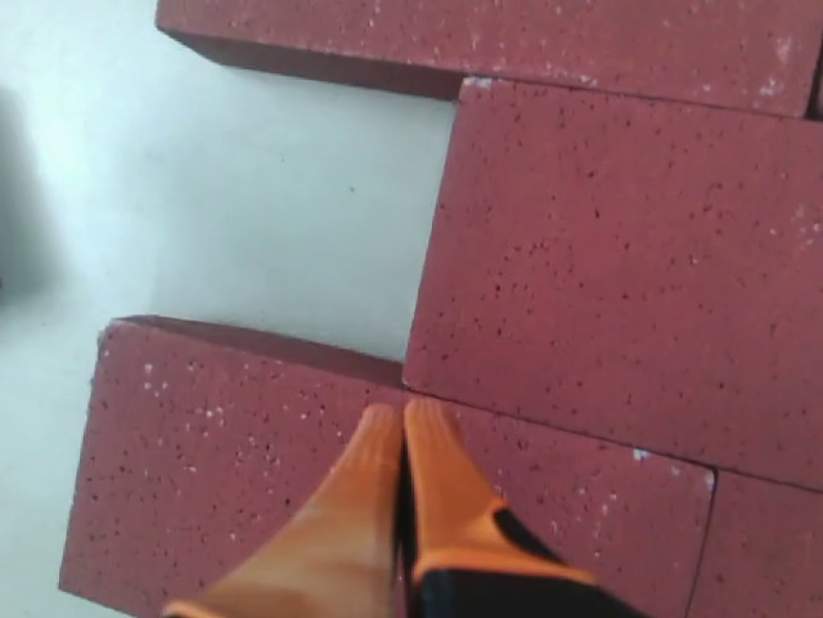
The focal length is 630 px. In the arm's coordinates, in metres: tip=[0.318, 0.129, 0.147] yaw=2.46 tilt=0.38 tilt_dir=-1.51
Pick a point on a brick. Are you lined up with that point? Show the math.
Brick: pixel (246, 451)
Where the gripper would land: (483, 347)
Offset right in the picture ≈ -0.092 m
Offset up in the picture ≈ -0.046 m
Picture right, in the arm's axes = (cos(yaw), sin(yaw)) = (cos(2.46), sin(2.46)) = (-0.777, 0.630)
Picture up, in the arm's axes = (-sin(yaw), cos(yaw)) = (-0.630, -0.777)
Move = offset right × picture right + offset up × picture up = -0.092 × (-0.777, 0.630) + (-0.046) × (-0.630, -0.777) = (0.100, -0.022) m
New position = tip + move = (0.318, 0.129) + (0.100, -0.022) = (0.418, 0.107) m
Length of the move = √(0.100² + (-0.022)²) = 0.102 m
Lined up (within 0.02 m)? 0.102 ≥ 0.02, so no
